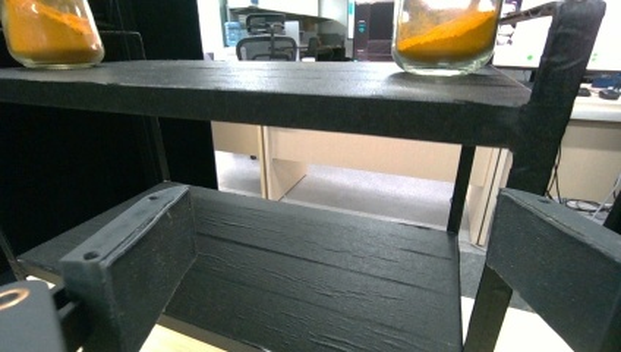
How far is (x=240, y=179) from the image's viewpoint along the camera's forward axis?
7.780 ft

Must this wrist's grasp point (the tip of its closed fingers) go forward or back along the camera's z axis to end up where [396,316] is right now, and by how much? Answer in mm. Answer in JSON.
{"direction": "forward", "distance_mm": 101}

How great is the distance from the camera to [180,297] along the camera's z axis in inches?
9.17

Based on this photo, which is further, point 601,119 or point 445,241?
point 601,119

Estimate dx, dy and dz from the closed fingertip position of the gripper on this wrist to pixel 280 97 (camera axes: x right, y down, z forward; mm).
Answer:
(-21, -38, 16)

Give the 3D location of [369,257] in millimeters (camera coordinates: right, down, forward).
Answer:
(51, 70, 272)

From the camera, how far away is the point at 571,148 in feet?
4.338

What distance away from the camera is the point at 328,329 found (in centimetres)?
20.5

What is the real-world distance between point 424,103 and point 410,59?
0.287ft

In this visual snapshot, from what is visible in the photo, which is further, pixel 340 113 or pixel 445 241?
pixel 445 241

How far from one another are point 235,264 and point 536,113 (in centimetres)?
23.4

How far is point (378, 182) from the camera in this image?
225.0cm

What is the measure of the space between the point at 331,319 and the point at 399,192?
1.970 m

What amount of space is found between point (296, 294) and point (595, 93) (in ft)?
6.085

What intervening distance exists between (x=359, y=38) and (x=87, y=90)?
1969mm

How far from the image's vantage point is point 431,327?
20.5 centimetres

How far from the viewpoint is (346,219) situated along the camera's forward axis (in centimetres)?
33.3

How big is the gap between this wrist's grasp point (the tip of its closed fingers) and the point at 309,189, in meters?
2.047

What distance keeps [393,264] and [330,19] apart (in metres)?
5.520

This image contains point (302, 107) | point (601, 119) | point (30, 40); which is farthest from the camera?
point (601, 119)

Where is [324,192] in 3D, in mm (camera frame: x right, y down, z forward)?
(91, 112, 2107)

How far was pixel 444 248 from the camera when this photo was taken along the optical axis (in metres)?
0.283

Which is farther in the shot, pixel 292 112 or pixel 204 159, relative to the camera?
pixel 204 159

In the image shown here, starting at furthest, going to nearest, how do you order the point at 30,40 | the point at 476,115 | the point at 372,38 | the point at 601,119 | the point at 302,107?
the point at 372,38 → the point at 601,119 → the point at 30,40 → the point at 302,107 → the point at 476,115

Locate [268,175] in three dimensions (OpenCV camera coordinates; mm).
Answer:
(-250, -3, 1912)

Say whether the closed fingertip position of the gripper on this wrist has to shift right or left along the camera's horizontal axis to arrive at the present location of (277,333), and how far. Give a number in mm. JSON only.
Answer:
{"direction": "left", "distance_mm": 30}

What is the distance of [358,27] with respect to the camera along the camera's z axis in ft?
6.240
